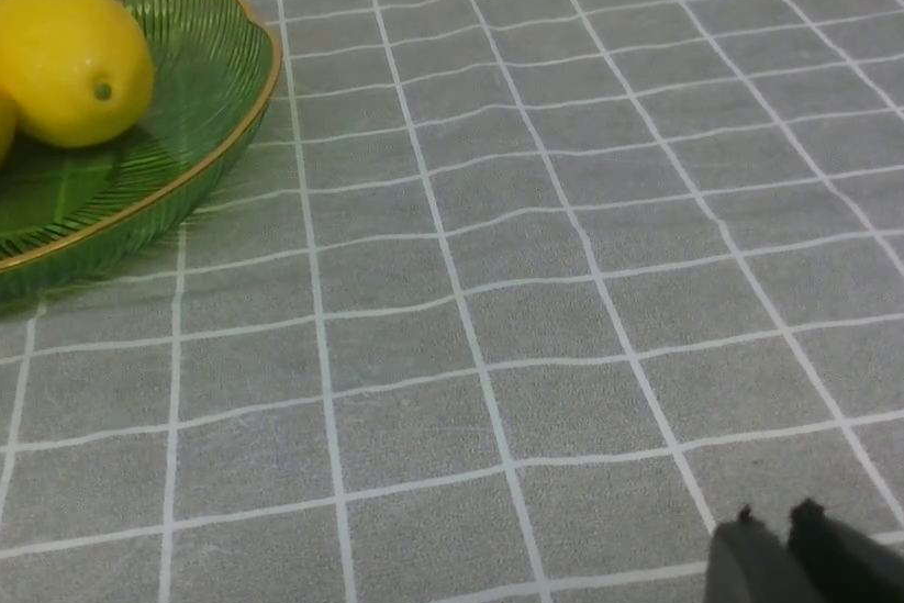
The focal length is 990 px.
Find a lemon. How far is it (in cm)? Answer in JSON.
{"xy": [62, 55], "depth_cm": 37.1}
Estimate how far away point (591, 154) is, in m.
0.383
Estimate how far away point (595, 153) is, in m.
0.384
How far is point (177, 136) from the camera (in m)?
0.417
